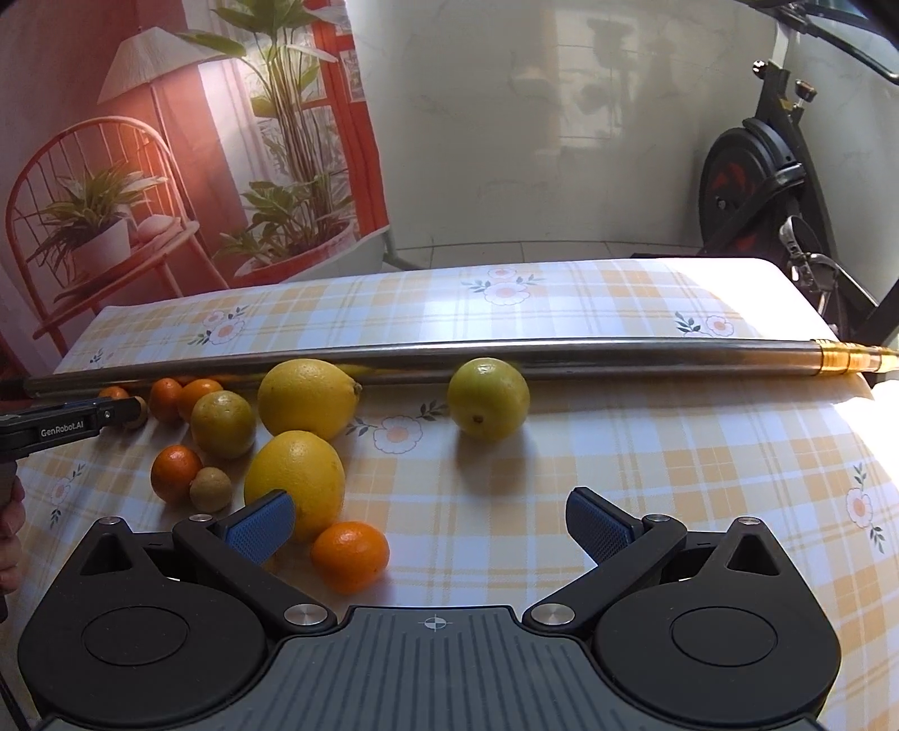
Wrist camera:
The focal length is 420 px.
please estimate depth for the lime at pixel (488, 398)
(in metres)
0.226 m

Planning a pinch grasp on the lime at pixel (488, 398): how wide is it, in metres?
0.047 m

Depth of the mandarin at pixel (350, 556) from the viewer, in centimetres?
18.3 cm

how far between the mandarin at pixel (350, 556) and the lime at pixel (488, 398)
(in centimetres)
10.9 cm

